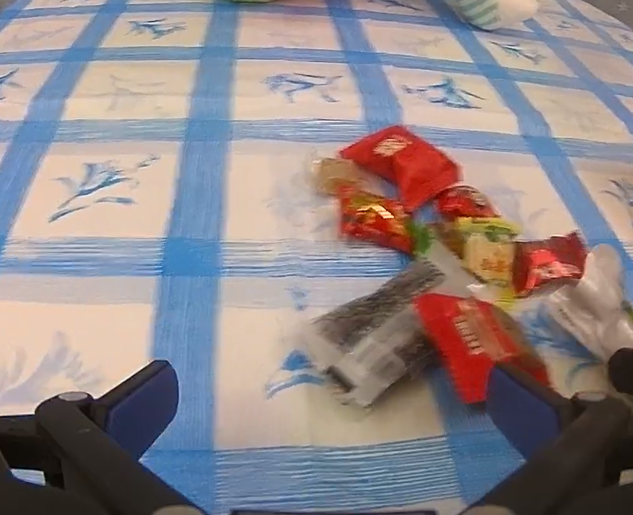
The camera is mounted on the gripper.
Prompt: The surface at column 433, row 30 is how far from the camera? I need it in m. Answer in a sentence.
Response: Relative to the camera, the surface at column 433, row 30 sits at a depth of 0.470 m.

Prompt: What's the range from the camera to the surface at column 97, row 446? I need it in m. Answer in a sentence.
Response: From where the picture was taken, the surface at column 97, row 446 is about 0.077 m away.

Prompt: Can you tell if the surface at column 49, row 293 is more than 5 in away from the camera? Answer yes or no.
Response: yes

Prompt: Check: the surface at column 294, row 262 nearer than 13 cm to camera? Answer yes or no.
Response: no

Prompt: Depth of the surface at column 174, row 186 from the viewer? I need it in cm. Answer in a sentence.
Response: The surface at column 174, row 186 appears at a camera distance of 27.8 cm.

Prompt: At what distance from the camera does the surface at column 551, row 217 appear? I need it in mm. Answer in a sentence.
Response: Seen from the camera, the surface at column 551, row 217 lies at a depth of 294 mm.

